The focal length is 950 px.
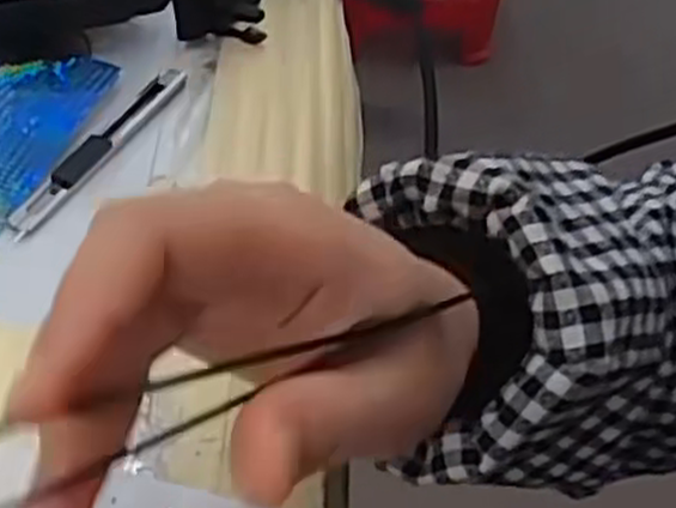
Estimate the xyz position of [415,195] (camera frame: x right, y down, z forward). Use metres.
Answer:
(0.021, -0.017, 0.299)

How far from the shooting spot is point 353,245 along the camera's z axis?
213 millimetres

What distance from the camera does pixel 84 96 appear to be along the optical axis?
40.1cm

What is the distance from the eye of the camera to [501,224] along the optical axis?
27.8cm

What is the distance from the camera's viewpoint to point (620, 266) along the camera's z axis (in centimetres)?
28.5

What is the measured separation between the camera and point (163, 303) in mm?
187

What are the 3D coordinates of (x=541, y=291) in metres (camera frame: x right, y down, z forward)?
(0.051, 0.010, 0.271)

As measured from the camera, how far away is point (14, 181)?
1.182 feet

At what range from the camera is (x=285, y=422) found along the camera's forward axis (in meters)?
0.175

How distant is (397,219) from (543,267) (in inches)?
2.07

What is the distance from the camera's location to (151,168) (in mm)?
390

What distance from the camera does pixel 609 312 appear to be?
27.0cm

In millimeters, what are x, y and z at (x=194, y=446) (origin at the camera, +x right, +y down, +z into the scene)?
(-45, 60, 293)

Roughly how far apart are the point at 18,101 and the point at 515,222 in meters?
0.219
